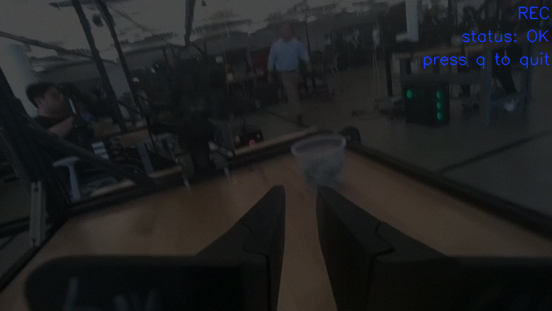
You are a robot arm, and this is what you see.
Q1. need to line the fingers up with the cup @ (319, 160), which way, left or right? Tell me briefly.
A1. Hmm, right.

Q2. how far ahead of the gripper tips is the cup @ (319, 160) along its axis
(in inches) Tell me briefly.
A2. Approx. 14.5 inches.

